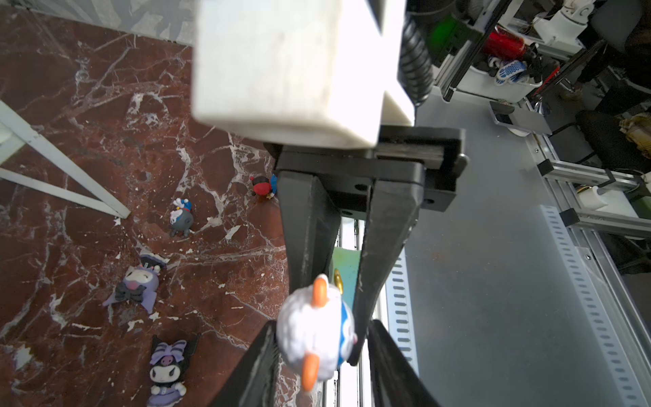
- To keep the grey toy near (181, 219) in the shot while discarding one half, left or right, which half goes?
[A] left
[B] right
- [B]
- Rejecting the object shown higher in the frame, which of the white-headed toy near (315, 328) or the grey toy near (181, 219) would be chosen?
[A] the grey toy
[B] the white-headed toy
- [B]
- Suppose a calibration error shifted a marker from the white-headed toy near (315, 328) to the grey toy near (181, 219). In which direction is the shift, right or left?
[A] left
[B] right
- [A]
